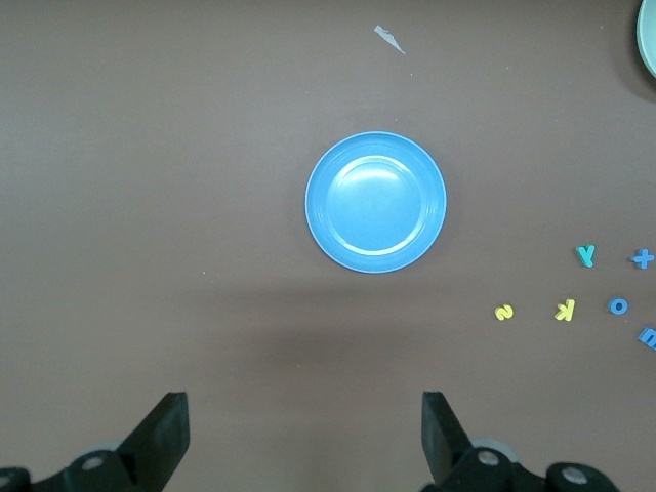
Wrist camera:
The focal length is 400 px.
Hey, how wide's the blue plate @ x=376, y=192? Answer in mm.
196
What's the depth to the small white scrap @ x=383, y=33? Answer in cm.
54.9
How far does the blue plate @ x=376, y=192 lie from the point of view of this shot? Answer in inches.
22.4
